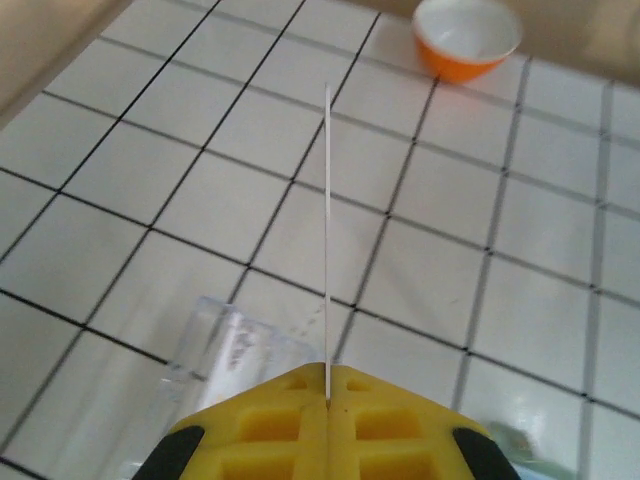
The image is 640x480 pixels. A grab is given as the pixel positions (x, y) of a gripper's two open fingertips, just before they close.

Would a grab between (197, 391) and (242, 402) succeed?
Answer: Yes

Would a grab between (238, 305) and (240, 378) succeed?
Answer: No

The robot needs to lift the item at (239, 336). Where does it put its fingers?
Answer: [[192, 338], [275, 361]]

